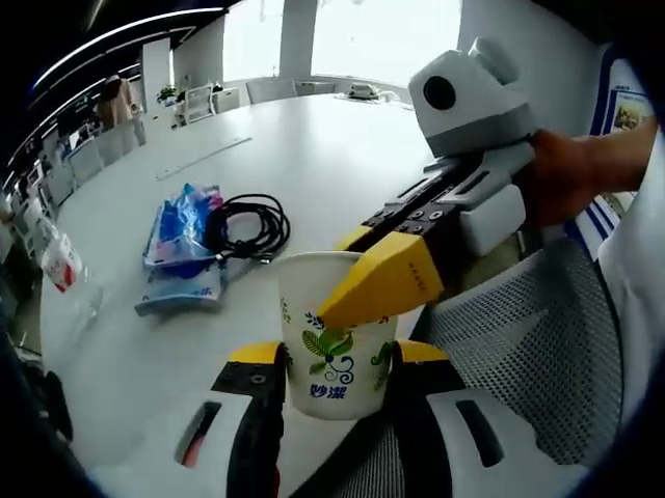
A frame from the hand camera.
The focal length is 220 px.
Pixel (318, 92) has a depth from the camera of 207.6 centimeters.
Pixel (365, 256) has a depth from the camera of 8.2 centimeters.
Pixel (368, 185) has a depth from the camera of 37.7 centimeters.
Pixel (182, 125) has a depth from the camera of 228.3 centimeters.
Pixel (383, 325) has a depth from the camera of 9.5 centimeters.
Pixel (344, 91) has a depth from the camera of 221.2 centimeters.
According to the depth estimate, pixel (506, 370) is 10.5 centimeters from the camera.
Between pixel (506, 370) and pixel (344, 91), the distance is 291.6 centimeters.
